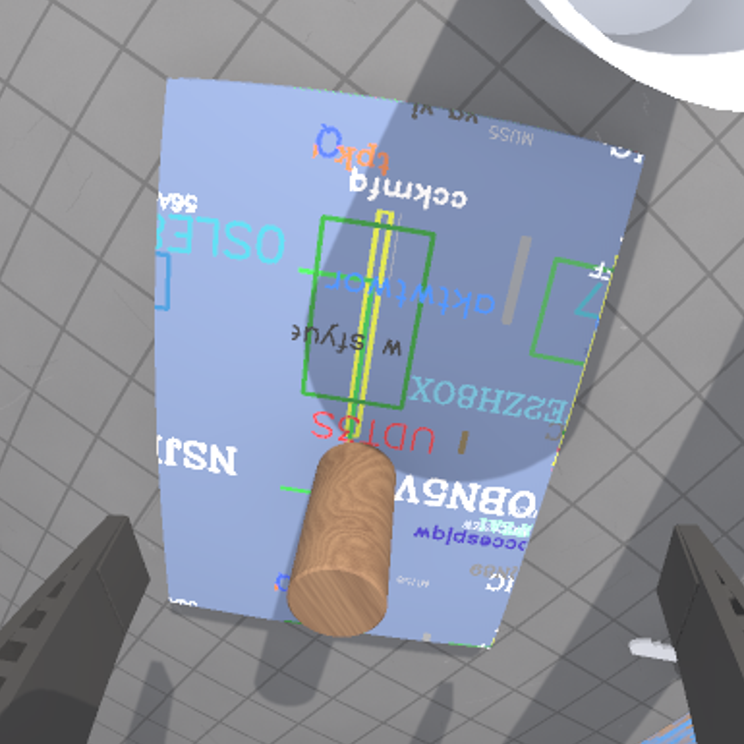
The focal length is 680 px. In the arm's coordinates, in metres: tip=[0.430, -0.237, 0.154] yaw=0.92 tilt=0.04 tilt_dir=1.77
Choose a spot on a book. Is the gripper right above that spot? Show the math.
Book: pixel (370, 335)
Spot straight below the gripper: (405, 393)
Error right in the picture ≈ -0.010 m
Error up in the picture ≈ 0.018 m
Picture right, in the arm's axes = (cos(yaw), sin(yaw)) = (cos(0.92), sin(0.92)) = (0.606, 0.796)
Picture up, in the arm's axes = (-sin(yaw), cos(yaw)) = (-0.796, 0.606)
Move = error right · picture right + error up · picture up = -0.010 · (0.606, 0.796) + 0.018 · (-0.796, 0.606) = (-0.020, 0.003) m
Target = tip + move = (0.430, -0.237) + (-0.020, 0.003) = (0.410, -0.234) m
Length of the move = √((-0.020)² + 0.003²) = 0.02022 m
Lined up (within 0.02 m)? 0.02022 ≥ 0.02, so no
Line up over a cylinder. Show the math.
Cylinder: pixel (344, 543)
Spot straight below the gripper: (405, 393)
Error right in the picture ≈ -0.013 m
Error up in the picture ≈ -0.015 m
Picture right, in the arm's axes = (cos(yaw), sin(yaw)) = (cos(0.92), sin(0.92)) = (0.606, 0.796)
Picture up, in the arm's axes = (-sin(yaw), cos(yaw)) = (-0.796, 0.606)
Move = error right · picture right + error up · picture up = -0.013 · (0.606, 0.796) + (-0.015) · (-0.796, 0.606) = (0.004, -0.019) m
Target = tip + move = (0.430, -0.237) + (0.004, -0.019) = (0.434, -0.256) m
Length of the move = √(0.004² + (-0.019)²) = 0.019 m
Lined up before the move (within 0.02 m)? 0.019 < 0.02, so yes
